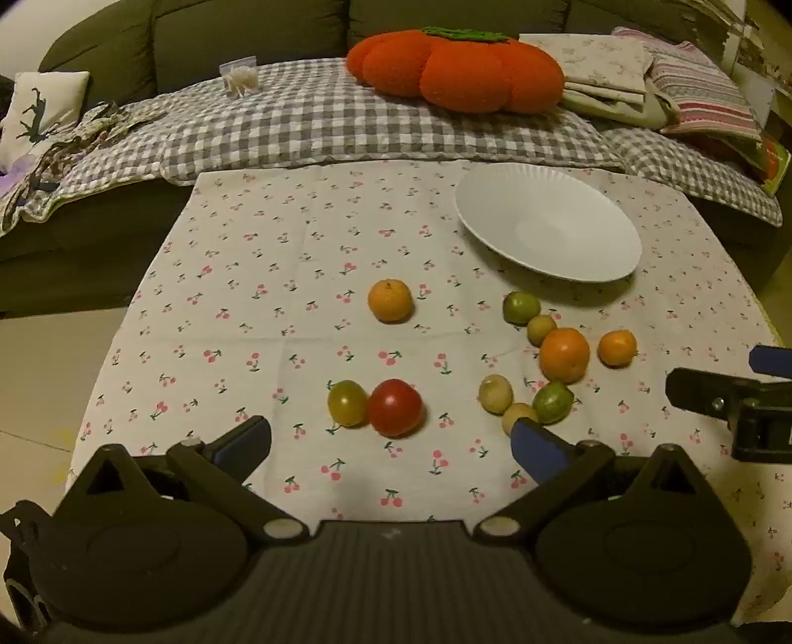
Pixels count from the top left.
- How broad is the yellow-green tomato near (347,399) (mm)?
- 27 millimeters
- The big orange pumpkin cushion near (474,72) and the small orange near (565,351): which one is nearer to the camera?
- The small orange
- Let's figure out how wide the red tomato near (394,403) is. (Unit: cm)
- 3.7 centimeters
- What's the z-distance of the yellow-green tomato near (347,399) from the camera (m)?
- 0.246 meters
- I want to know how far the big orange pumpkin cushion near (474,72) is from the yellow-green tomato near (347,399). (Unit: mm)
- 456 millimeters
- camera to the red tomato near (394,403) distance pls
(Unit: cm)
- 23.8 centimeters
